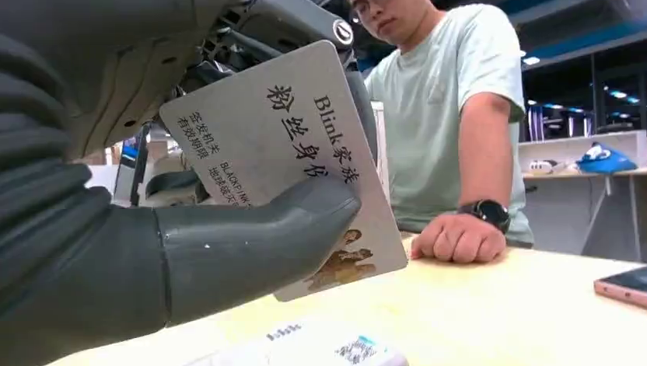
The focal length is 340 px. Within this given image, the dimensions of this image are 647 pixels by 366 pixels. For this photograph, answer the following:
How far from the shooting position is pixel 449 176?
0.754 m

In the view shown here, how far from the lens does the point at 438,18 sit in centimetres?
74.7

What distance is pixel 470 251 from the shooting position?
406 millimetres

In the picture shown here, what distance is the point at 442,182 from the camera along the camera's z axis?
30.18 inches

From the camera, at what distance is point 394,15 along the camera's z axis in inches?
28.14

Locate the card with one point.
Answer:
(299, 145)

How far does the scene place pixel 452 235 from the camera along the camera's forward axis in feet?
1.370
